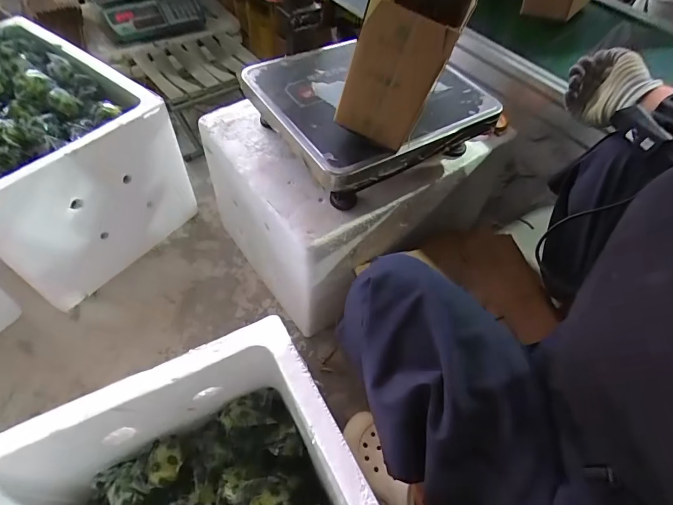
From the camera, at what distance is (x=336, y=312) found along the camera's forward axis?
0.838 metres

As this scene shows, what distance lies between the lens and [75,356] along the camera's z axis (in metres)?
0.740

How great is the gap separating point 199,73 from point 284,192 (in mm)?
768

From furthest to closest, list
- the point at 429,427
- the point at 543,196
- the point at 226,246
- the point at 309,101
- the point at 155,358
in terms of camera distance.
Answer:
1. the point at 543,196
2. the point at 226,246
3. the point at 155,358
4. the point at 309,101
5. the point at 429,427

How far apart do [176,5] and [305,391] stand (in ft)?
4.987

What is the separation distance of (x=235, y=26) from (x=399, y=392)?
174.7 centimetres

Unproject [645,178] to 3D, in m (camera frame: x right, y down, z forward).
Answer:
(0.386, -0.093, 0.489)

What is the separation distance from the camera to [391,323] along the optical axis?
0.420 m

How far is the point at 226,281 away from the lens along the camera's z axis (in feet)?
2.934

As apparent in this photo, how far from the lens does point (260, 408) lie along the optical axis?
57.8 centimetres

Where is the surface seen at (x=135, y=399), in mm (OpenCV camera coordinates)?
(-222, 162, 432)

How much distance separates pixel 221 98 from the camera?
111.1 centimetres

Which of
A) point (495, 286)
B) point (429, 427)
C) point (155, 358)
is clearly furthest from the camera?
point (155, 358)

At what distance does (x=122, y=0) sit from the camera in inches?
52.20

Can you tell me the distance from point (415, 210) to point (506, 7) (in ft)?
2.308

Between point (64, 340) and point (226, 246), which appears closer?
point (64, 340)

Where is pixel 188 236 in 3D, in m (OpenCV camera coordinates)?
(-0.369, -0.039, 0.976)

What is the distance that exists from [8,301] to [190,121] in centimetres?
70.1

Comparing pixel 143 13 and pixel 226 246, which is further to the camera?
pixel 143 13

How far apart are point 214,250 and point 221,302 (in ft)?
0.535

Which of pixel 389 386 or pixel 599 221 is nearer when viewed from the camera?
pixel 389 386

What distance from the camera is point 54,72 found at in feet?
2.673

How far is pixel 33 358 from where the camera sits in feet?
2.405
